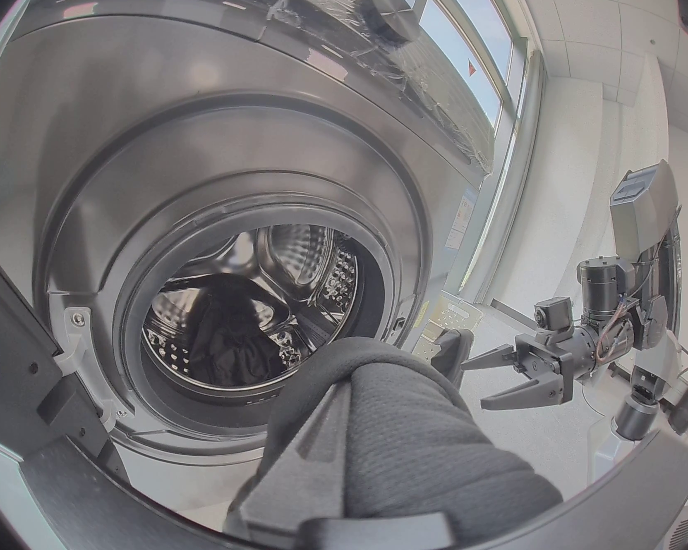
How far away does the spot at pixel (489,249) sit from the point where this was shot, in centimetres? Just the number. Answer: 171.8
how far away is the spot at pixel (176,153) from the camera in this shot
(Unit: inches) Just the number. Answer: 3.8
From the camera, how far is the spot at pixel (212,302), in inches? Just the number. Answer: 17.7
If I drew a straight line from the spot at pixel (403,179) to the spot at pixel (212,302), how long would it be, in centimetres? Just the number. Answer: 46.4
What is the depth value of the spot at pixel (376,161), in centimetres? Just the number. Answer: 18.1
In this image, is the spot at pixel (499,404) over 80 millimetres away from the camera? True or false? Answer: true
